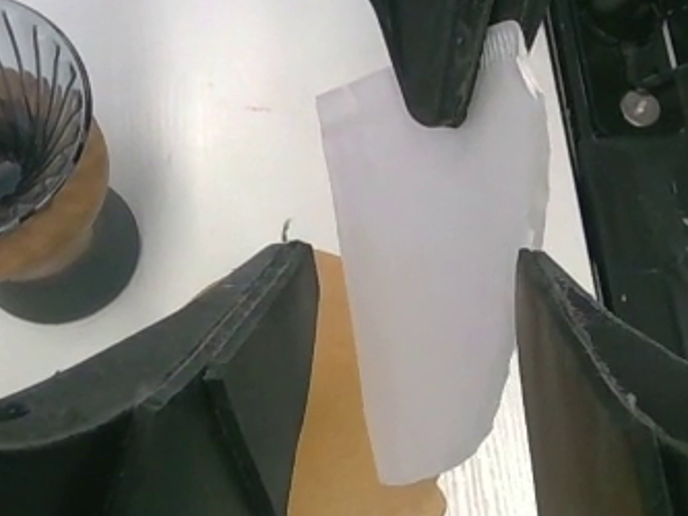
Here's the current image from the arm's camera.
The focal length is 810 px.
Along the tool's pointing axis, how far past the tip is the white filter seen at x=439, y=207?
2.7 cm
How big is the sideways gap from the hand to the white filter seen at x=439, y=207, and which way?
right by 0.5 cm
